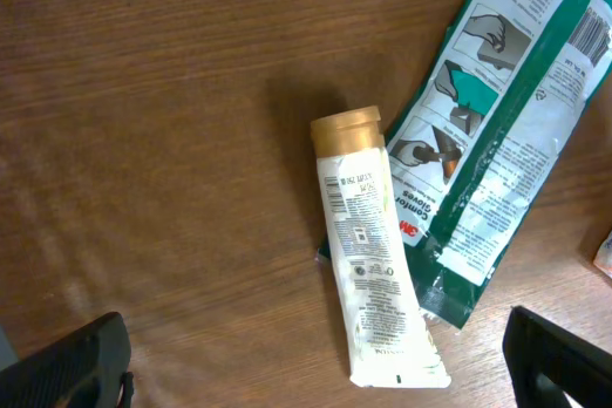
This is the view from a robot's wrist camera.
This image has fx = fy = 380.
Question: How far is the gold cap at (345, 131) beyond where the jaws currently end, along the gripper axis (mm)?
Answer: ~163 mm.

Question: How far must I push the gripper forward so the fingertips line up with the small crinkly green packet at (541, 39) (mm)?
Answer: ~242 mm.

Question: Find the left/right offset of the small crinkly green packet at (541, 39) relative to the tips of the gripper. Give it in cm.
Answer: Right: 16.9 cm.

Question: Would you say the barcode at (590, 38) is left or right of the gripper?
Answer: Right.

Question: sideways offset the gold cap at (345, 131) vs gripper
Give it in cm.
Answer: Right: 1.7 cm.

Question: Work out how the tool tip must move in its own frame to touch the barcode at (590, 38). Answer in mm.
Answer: Right: 212 mm; up: 55 mm; forward: 249 mm.

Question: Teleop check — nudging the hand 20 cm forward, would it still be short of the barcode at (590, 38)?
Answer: Yes.

